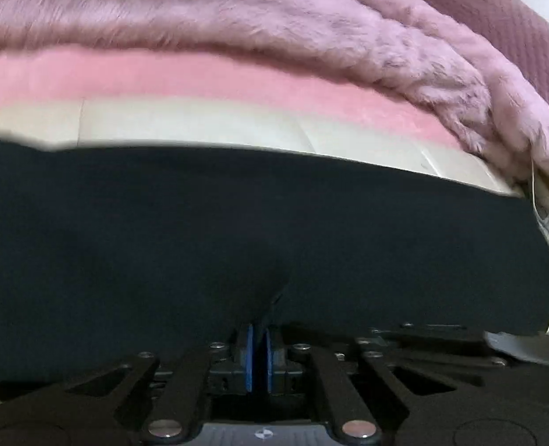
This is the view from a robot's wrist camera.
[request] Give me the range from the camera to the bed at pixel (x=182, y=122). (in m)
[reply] 0.257 m from the camera.
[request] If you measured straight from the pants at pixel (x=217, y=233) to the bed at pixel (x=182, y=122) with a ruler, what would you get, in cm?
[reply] Approximately 12.1 cm.
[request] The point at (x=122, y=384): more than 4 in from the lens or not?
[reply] no
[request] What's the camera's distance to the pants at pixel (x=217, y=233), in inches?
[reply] Depth: 7.4 in.
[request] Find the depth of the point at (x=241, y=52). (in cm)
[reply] It's 33.1 cm away.
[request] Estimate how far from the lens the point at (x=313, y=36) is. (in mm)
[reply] The point at (x=313, y=36) sits about 341 mm away.
